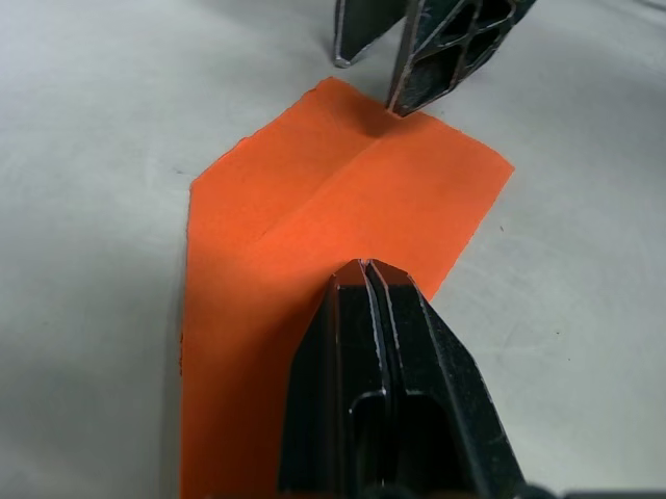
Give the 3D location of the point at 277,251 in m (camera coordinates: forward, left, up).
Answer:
(0.101, 0.014, -0.001)

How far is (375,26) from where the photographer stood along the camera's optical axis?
5.54 inches

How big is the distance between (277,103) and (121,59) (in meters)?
0.055

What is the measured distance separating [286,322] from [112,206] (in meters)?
0.057

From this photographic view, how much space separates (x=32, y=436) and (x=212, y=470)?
0.036 meters

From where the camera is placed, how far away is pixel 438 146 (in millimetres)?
131

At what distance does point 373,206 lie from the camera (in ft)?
0.370

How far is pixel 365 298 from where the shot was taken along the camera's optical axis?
0.073 meters

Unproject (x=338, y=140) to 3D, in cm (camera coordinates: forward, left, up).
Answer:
(12.5, -0.2, 3.3)

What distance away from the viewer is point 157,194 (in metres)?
0.110

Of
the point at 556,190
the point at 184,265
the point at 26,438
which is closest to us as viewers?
the point at 26,438

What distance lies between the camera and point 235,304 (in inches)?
3.64

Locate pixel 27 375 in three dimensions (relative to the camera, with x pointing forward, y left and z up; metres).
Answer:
(0.083, 0.063, -0.026)

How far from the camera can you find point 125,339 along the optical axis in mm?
89

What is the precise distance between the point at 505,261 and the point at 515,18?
0.227ft

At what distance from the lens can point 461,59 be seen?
0.383ft

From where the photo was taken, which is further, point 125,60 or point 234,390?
point 125,60

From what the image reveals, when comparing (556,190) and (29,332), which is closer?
(29,332)

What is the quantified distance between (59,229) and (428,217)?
0.096m

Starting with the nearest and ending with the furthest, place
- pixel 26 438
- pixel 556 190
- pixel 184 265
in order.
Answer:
1. pixel 26 438
2. pixel 184 265
3. pixel 556 190

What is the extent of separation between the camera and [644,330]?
107mm

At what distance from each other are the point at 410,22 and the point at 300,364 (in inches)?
3.51

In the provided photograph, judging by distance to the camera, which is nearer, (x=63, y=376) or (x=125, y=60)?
(x=63, y=376)
